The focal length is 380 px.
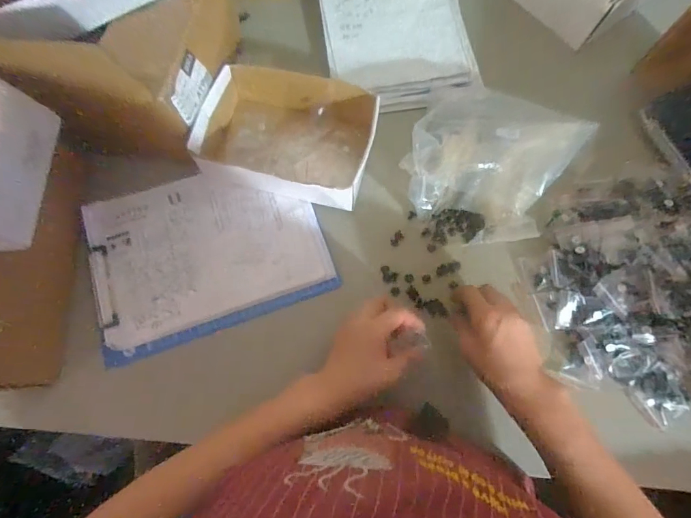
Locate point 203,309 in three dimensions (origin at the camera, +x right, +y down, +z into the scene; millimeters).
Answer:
(-186, 67, 498)

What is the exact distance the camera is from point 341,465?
0.848ft

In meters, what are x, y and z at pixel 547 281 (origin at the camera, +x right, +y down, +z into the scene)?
(0.265, 0.029, 0.498)

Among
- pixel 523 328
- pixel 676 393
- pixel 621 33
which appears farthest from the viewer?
pixel 621 33

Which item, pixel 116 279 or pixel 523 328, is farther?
pixel 116 279

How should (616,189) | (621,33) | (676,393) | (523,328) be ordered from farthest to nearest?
1. (621,33)
2. (616,189)
3. (676,393)
4. (523,328)

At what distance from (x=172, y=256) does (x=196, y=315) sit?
0.089 metres

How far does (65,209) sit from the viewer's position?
0.493 meters

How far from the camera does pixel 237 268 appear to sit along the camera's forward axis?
0.510m

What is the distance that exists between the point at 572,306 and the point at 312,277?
33.4cm

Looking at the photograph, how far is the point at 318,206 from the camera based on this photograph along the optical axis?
0.538 metres

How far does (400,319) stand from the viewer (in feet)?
1.422

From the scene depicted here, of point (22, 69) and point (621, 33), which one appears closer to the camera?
point (22, 69)

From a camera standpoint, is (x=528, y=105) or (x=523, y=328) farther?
(x=528, y=105)

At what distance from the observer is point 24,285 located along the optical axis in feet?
1.450

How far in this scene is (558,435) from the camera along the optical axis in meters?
0.355

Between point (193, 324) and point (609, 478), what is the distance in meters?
0.473

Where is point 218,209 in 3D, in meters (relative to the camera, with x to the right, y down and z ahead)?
(-0.179, -0.070, 0.536)

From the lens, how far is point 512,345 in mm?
394

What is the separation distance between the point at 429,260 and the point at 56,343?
1.630ft

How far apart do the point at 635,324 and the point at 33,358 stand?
727 millimetres

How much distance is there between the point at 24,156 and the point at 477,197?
490mm

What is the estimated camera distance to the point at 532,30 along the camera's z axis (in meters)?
0.643
